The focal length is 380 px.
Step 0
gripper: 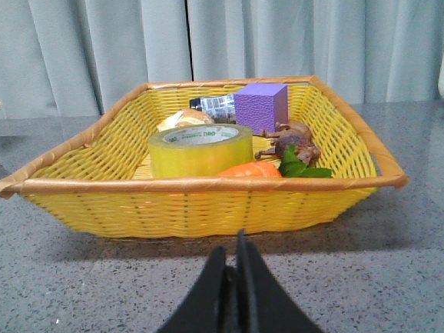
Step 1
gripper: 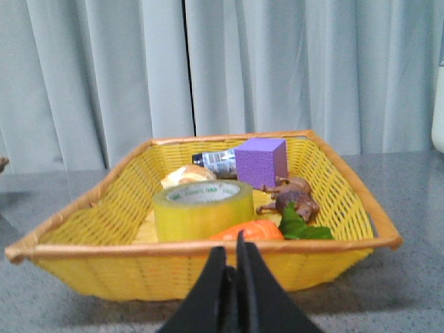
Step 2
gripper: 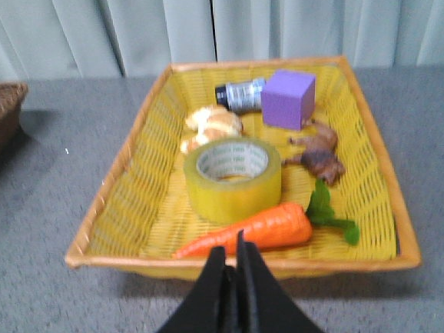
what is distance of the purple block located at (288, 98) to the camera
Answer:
The depth is 19.9 inches.
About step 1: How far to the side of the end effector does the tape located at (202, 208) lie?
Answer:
Approximately 1.1 inches left.
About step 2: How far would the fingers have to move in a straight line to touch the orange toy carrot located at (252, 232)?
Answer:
Approximately 9.7 inches.
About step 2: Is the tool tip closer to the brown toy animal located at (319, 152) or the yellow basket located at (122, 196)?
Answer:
closer: the yellow basket
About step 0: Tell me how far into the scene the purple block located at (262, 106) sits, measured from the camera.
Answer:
I'd estimate 20.3 inches.
